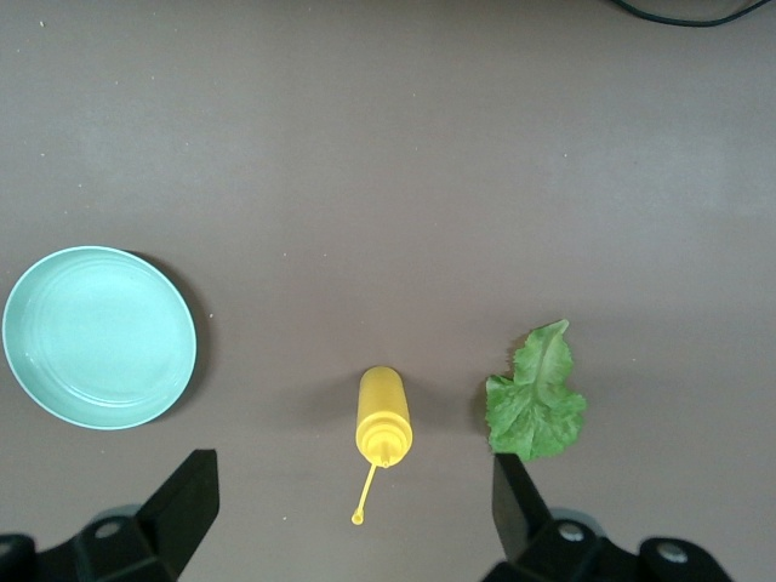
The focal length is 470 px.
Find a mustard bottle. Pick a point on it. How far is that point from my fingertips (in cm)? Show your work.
Where the fingertips would meet: at (360, 463), depth ≈ 16.4 cm
Mustard bottle: at (384, 418), depth ≈ 39.4 cm
Ahead = object depth - fingertip depth = 39.4 - 16.4 = 23.0 cm
Right of the fingertips ≈ 0.6 cm
Down from the fingertips ≈ 4.6 cm
Straight-line distance = sqrt(ahead^2 + right^2 + down^2) = sqrt(23.0^2 + 0.6^2 + 4.6^2) = 23.5 cm
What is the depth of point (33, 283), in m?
0.482
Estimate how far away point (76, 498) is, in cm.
54.1
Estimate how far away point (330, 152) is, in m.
0.489
